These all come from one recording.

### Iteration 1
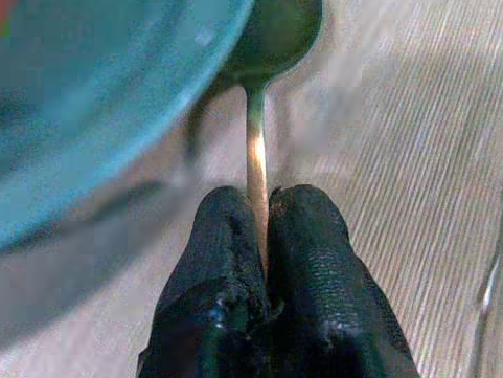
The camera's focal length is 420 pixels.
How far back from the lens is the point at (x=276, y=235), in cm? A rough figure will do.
8
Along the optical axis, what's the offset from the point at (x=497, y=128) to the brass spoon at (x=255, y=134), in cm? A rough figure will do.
-2
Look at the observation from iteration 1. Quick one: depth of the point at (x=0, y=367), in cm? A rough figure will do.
10
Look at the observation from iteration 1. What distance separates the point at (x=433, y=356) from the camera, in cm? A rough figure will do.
11

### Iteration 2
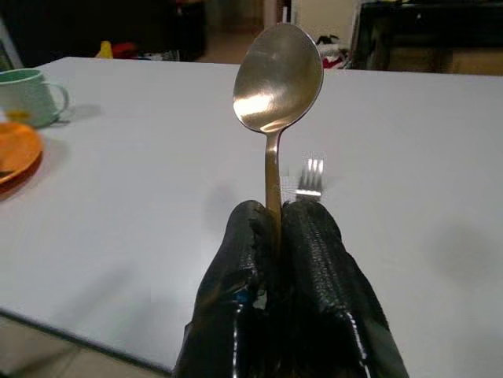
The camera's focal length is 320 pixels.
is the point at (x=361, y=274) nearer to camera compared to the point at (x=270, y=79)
Yep.
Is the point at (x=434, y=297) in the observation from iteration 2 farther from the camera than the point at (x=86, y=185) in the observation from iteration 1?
Yep.
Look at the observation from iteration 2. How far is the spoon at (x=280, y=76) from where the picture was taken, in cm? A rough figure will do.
13

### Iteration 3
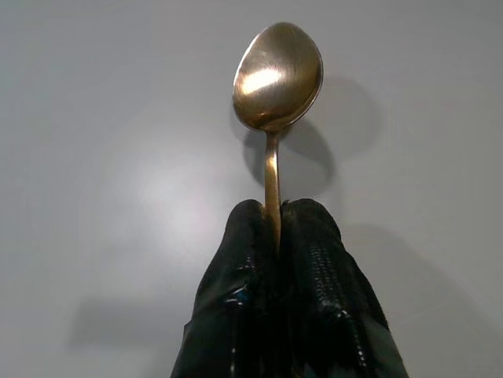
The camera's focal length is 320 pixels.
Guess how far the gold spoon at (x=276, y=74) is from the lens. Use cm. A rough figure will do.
12
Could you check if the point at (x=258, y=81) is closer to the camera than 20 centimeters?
Yep.
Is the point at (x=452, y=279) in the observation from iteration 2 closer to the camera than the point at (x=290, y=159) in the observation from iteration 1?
Nope.
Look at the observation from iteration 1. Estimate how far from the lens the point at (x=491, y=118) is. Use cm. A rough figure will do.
14
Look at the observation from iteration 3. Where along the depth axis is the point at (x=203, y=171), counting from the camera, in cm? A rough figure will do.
13
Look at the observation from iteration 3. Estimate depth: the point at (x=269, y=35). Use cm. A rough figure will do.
12
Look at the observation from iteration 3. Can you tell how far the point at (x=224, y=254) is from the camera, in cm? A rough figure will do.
7
